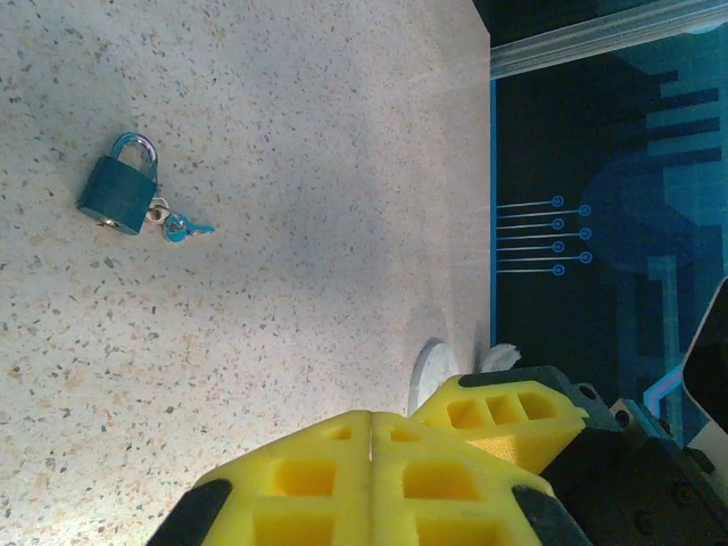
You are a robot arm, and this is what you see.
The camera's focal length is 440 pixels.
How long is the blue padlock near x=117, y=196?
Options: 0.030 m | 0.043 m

0.043 m

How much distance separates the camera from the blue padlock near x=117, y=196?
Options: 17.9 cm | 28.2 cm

17.9 cm

